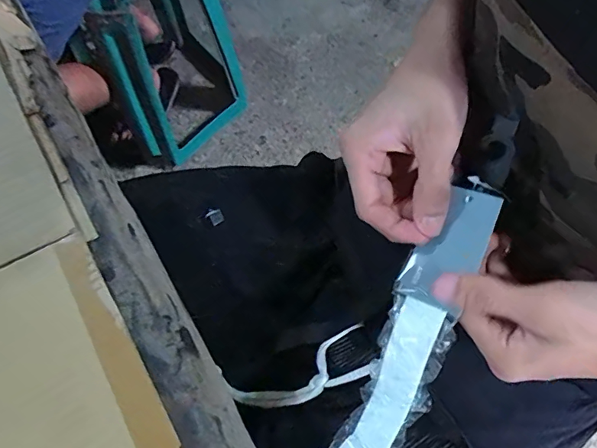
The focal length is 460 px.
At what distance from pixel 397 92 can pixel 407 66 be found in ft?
0.067

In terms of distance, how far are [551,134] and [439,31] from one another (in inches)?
3.76

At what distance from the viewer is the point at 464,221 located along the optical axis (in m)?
0.264

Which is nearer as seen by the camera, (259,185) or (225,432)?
(225,432)

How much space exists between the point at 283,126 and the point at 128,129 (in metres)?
0.420

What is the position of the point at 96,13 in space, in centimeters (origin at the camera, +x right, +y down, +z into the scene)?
(-37.2, -38.9, 87.3)

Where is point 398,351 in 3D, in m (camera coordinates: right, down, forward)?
(0.061, 0.077, 0.277)

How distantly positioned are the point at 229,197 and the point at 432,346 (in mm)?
278

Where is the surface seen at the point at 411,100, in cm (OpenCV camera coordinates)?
(6.6, -7.2, 26.5)

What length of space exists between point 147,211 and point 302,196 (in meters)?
0.160

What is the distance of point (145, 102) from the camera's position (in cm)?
118.6

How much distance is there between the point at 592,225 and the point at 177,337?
0.941 ft

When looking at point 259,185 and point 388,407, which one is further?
point 259,185

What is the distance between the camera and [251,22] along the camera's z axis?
1573 mm

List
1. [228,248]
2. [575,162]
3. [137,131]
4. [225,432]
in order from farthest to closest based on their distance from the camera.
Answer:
[137,131], [228,248], [225,432], [575,162]

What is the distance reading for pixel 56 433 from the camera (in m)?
0.323

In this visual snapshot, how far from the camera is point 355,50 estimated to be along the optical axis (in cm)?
147.8

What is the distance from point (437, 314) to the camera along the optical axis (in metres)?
0.263

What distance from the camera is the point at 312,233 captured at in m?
0.436

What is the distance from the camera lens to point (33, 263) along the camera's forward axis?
36.3 cm

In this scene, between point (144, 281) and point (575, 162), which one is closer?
point (575, 162)

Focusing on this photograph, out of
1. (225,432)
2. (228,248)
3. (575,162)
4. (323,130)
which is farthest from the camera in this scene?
(323,130)

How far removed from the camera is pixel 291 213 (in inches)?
17.69
